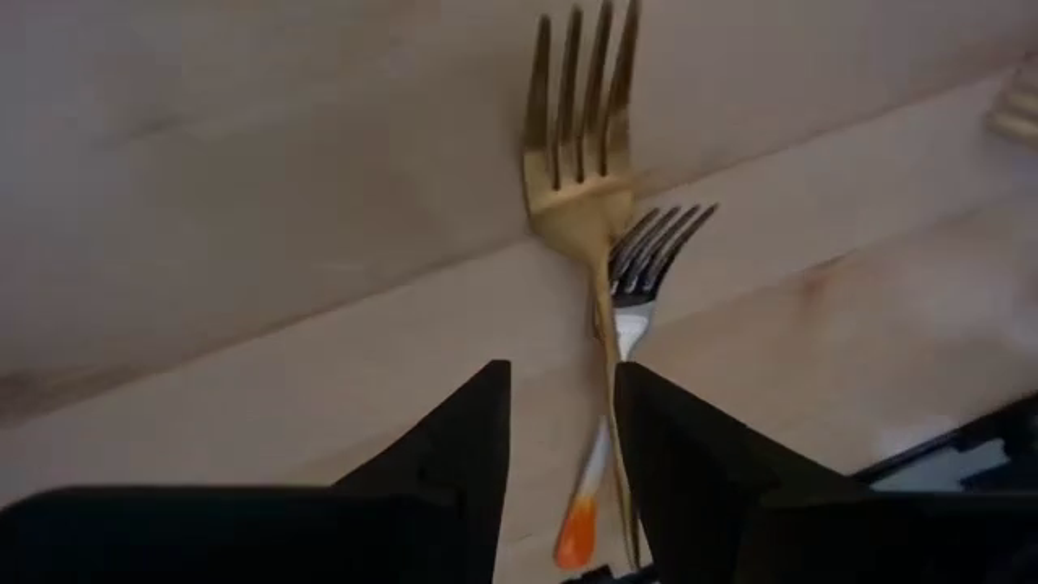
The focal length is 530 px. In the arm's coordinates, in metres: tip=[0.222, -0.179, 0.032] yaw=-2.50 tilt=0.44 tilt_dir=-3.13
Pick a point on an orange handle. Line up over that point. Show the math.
Orange handle: pixel (578, 532)
Where the gripper would land: (505, 285)
Error right in the picture ≈ 0.028 m
Error up in the picture ≈ -0.127 m
Picture right, in the arm's axes = (cos(yaw), sin(yaw)) = (cos(-2.50), sin(-2.50)) = (-0.801, -0.598)
Picture up, in the arm's axes = (-sin(yaw), cos(yaw)) = (0.598, -0.801)
Move = error right * picture right + error up * picture up = 0.028 * (-0.801, -0.598) + (-0.127) * (0.598, -0.801) = (-0.098, 0.085) m
Goal = tip + move = (0.222, -0.179) + (-0.098, 0.085) = (0.124, -0.094) m
Distance to move = sqrt((-0.098)^2 + 0.085^2) = 0.130 m
Already lined up (within 0.02 m)? 0.130 >= 0.02, so no
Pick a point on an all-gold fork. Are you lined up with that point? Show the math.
All-gold fork: pixel (579, 179)
Where the gripper would land: (505, 285)
Error right in the picture ≈ 0.017 m
Error up in the picture ≈ 0.030 m
Picture right, in the arm's axes = (cos(yaw), sin(yaw)) = (cos(-2.50), sin(-2.50)) = (-0.801, -0.598)
Picture up, in the arm's axes = (-sin(yaw), cos(yaw)) = (0.598, -0.801)
Move = error right * picture right + error up * picture up = 0.017 * (-0.801, -0.598) + 0.030 * (0.598, -0.801) = (0.004, -0.034) m
Goal = tip + move = (0.222, -0.179) + (0.004, -0.034) = (0.226, -0.213) m
Distance to move = sqrt(0.004^2 + (-0.034)^2) = 0.034 m
Lined up (within 0.02 m)? 0.034 >= 0.02, so no
